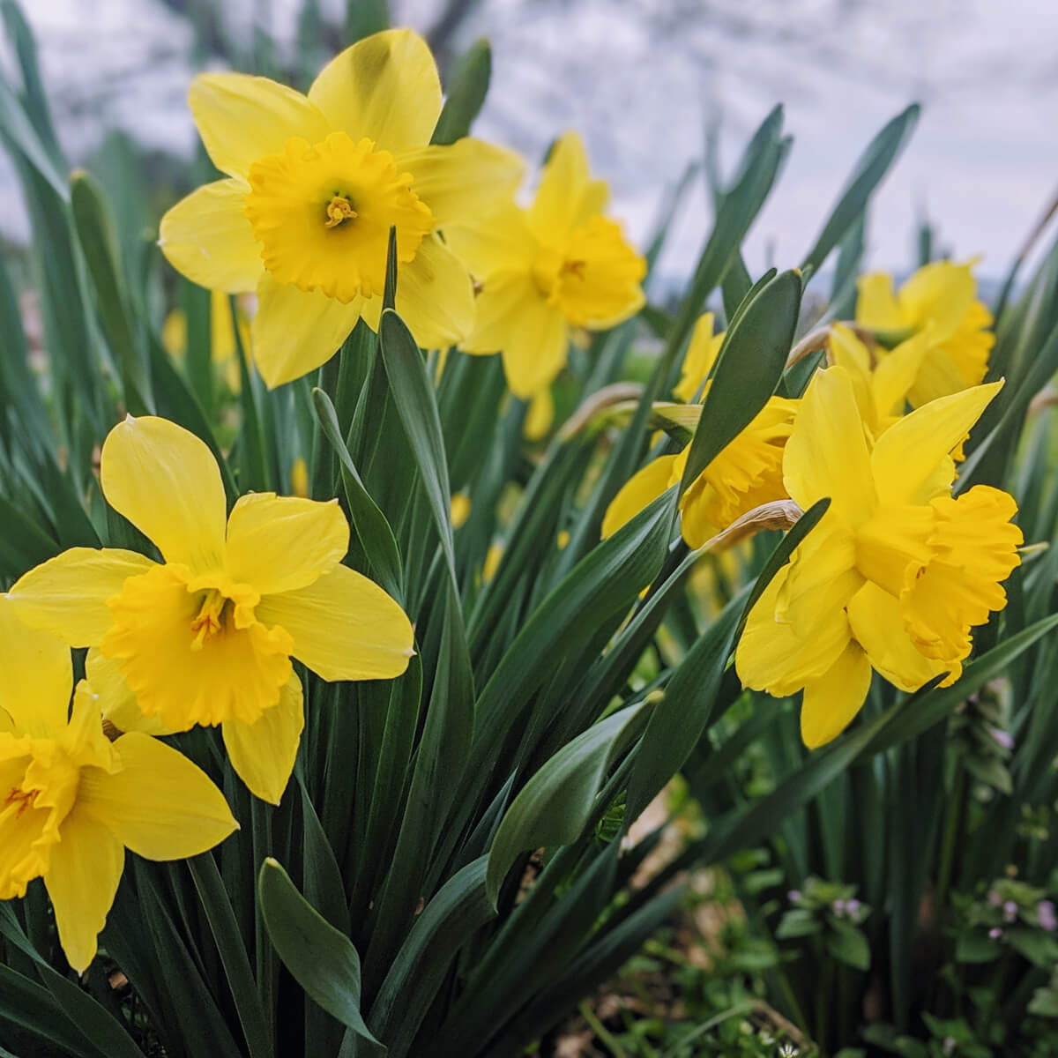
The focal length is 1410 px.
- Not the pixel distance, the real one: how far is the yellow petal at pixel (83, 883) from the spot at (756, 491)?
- 18.3 cm.
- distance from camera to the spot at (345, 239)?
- 34.7 cm.
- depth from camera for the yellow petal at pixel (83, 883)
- 32.1 cm.
